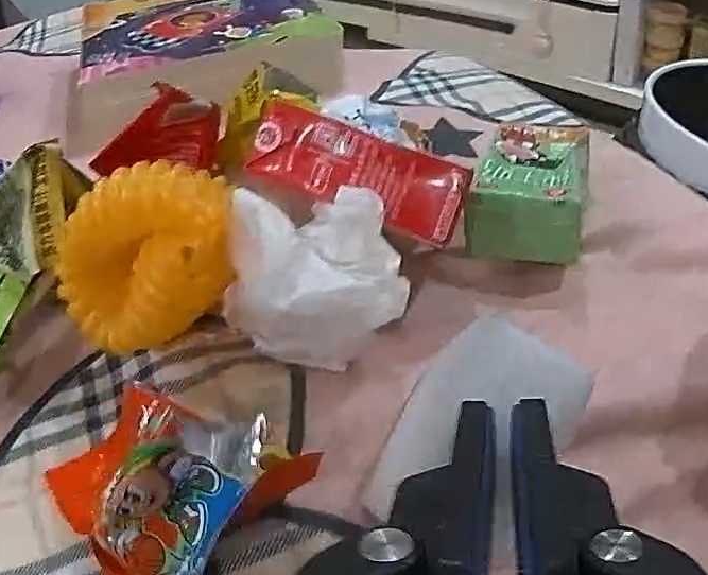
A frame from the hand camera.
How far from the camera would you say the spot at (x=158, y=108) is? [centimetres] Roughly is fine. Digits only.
27
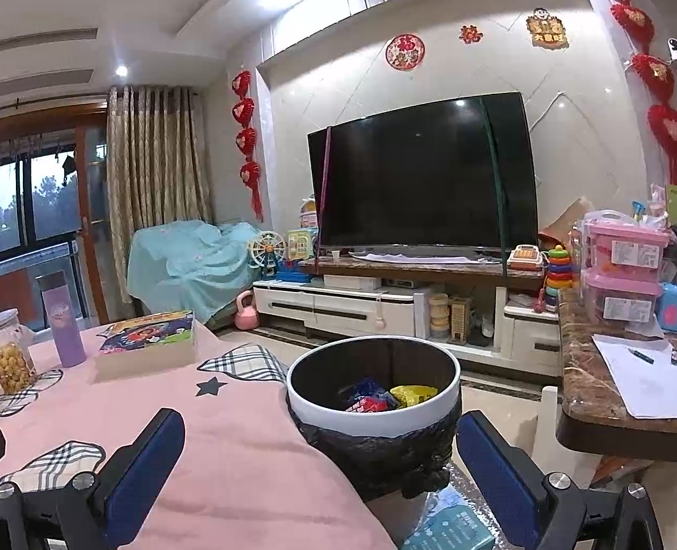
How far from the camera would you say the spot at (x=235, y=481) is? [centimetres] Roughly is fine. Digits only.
22
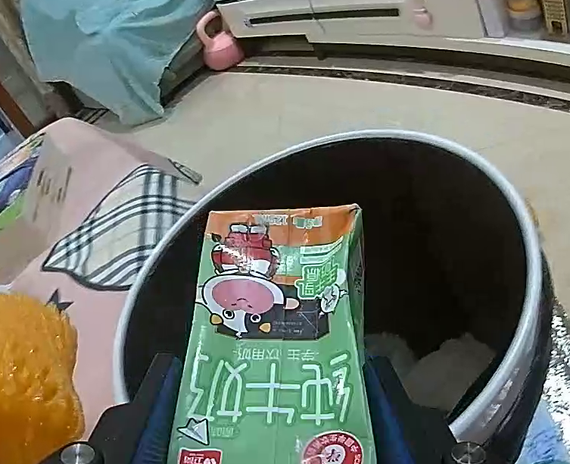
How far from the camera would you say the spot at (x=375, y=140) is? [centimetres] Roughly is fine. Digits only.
24
